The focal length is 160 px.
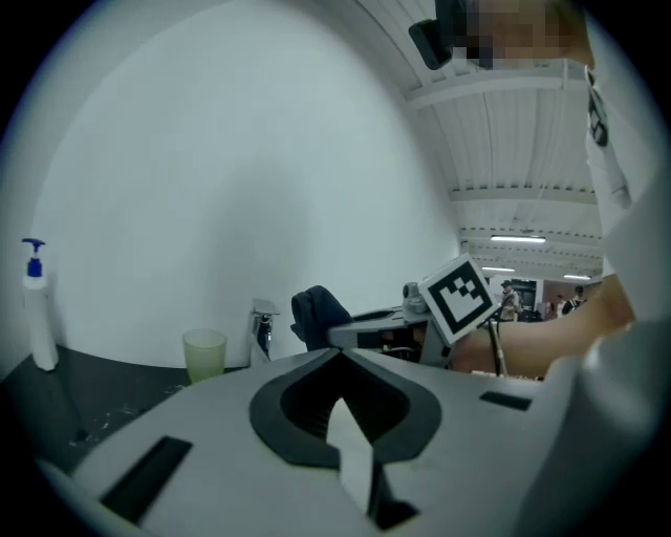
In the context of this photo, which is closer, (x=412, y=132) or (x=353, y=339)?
(x=353, y=339)

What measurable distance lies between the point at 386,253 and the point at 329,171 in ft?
1.415

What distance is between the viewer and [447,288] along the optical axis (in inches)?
5.19

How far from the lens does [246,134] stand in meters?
0.277

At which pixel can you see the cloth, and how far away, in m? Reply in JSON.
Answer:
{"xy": [318, 313], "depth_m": 0.192}

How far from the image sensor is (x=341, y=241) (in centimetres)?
51.1

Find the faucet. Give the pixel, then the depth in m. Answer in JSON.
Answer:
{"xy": [261, 327], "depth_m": 0.278}

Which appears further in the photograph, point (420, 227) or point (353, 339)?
point (420, 227)

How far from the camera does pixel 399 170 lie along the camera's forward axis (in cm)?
77.8

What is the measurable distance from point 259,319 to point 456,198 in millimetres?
2961

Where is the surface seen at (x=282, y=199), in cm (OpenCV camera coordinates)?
(-13.5, -17.4, 36.6)

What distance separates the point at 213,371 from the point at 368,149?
33.92 inches

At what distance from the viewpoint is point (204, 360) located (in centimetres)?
20.0

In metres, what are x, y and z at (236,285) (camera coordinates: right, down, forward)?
(-0.221, 0.037, 0.314)

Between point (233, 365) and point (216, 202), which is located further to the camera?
point (233, 365)

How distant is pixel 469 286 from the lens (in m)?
0.126

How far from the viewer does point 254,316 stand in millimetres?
282

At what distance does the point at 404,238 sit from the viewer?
2.740ft

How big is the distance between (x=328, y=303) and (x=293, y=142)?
43.8 cm
